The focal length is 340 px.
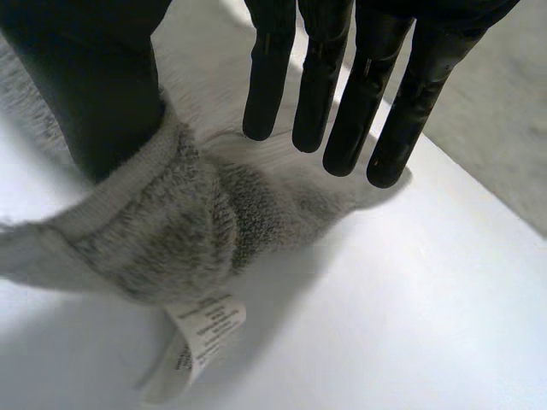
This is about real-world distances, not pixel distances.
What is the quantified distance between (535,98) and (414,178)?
0.743ft

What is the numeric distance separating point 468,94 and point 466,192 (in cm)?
16.2

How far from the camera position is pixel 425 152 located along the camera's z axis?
544 millimetres

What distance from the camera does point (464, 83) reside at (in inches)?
21.22

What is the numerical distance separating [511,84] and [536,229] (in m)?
0.236

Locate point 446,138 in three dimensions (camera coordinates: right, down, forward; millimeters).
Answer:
(304, -109, 578)

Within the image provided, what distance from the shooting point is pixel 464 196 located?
20.16 inches

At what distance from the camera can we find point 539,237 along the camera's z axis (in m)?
0.540

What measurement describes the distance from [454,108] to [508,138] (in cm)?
9.6

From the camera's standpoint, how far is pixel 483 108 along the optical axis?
536 mm

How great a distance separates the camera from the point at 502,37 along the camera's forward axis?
1.627 feet

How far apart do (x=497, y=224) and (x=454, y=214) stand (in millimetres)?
94

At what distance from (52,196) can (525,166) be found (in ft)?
2.111

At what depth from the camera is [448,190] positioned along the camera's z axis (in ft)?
1.645

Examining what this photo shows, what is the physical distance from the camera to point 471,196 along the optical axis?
1.705 feet

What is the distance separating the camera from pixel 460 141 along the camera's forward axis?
568 millimetres

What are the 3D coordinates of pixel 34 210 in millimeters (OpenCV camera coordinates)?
(-200, 7, 283)

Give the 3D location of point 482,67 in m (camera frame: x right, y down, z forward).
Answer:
(0.330, -0.211, 0.519)
